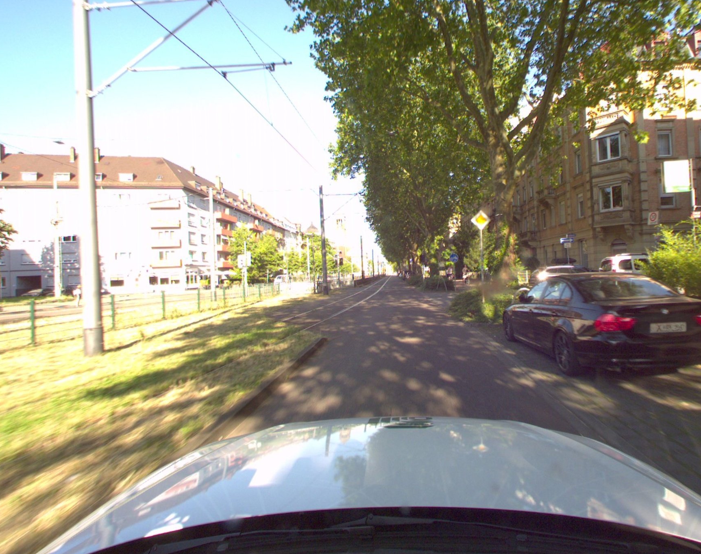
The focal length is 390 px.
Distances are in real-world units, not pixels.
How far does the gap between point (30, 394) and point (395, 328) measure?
7390 mm

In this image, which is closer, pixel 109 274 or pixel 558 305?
pixel 558 305

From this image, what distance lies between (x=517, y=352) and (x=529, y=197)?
3912 cm

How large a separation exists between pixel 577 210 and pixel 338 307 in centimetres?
2319

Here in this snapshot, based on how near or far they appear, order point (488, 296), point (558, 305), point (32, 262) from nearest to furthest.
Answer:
point (558, 305) < point (488, 296) < point (32, 262)

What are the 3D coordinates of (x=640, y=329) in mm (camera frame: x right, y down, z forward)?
(3467, 625, 4350)

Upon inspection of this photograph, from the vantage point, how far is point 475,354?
23.4 feet

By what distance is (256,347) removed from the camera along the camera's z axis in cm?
871

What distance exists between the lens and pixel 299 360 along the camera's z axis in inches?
264

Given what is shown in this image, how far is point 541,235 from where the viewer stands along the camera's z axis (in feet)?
126

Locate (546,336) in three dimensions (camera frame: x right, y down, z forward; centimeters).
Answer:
(311, 92, 590)

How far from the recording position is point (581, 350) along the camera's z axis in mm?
4815

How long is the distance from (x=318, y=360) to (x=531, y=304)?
12.9 feet

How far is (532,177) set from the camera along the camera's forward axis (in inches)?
610

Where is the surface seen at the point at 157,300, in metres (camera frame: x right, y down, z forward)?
(-6.92, 0.85, 15.40)

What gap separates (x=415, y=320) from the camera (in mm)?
12736

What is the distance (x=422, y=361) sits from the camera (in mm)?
6763

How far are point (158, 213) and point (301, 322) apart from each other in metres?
55.9

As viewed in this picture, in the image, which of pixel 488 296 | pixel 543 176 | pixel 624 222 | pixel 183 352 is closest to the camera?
pixel 183 352

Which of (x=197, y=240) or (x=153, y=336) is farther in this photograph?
(x=197, y=240)

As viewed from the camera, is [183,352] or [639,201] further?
[639,201]

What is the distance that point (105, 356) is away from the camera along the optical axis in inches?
340

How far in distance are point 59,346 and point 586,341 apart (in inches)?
444
